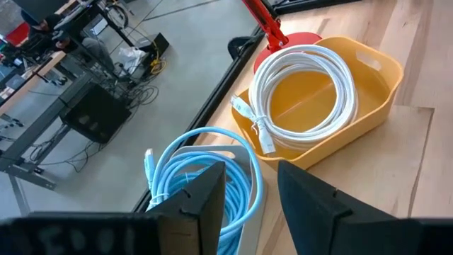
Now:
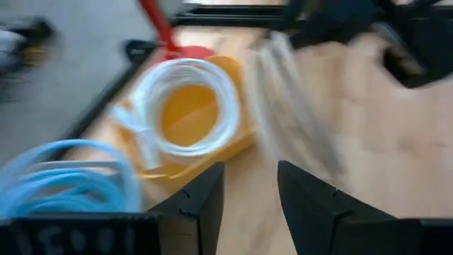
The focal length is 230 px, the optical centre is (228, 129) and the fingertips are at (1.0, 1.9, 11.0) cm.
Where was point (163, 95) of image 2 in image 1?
[275, 84]
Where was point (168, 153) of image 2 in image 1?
[283, 138]
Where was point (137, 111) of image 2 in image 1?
[252, 100]
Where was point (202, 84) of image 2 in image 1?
[313, 69]
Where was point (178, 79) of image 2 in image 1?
[288, 67]
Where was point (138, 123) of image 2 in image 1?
[253, 111]
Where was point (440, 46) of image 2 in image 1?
out of view
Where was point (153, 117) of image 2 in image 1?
[266, 106]
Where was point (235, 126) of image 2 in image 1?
[352, 108]
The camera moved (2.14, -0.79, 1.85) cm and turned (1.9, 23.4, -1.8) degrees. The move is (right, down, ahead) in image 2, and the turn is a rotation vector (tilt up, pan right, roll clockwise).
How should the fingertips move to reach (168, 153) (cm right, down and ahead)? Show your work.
Same point in image 1: (283, 138)
Lens distortion: small
Corrected for the turn = (283, 138) rotated by (-1.9, -23.4, 1.8) degrees = (187, 146)
Parallax in x = 187 − 168 = 19 px
Pixels from centre = 187 − 228 = -41 px
Depth = (focal length × move right − pixels from centre × move ahead) / parallax = (230 × 2.14 − (-41) × 1.85) / 19 = (492.2 − (-75.85)) / 19 = 568.05 / 19 = 29.9 cm
Right of the camera = (x − centre x) × depth / focal length = (168 − 228) × 29.9 / 230 = -7.8 cm
Down from the camera = (y − centre y) × depth / focal length = (153 − 129) × 29.9 / 230 = 3.1 cm
Offset = (right, down, depth) − fingertips = (-7.8, 3.1, 29.9) − (1.0, 1.9, 11.0) = (-8.8, 1.2, 18.9) cm
Between the fingers? no
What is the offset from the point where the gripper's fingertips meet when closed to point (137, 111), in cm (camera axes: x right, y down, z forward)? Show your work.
Same point in image 1: (252, 100)
Lens distortion: small
Corrected for the turn = (252, 100) rotated by (-1.9, -23.4, 1.8) degrees = (157, 106)
Parallax in x = 157 − 137 = 20 px
Pixels from centre = 157 − 228 = -71 px
Depth = (focal length × move right − pixels from centre × move ahead) / parallax = (230 × 2.14 − (-71) × 1.85) / 20 = (492.2 − (-131.35)) / 20 = 623.55 / 20 = 31.2 cm
Right of the camera = (x − centre x) × depth / focal length = (137 − 228) × 31.2 / 230 = -12.3 cm
Down from the camera = (y − centre y) × depth / focal length = (111 − 129) × 31.2 / 230 = -2.4 cm
Offset = (right, down, depth) − fingertips = (-12.3, -2.4, 31.2) − (1.0, 1.9, 11.0) = (-13.3, -4.3, 20.2) cm
Between the fingers? no
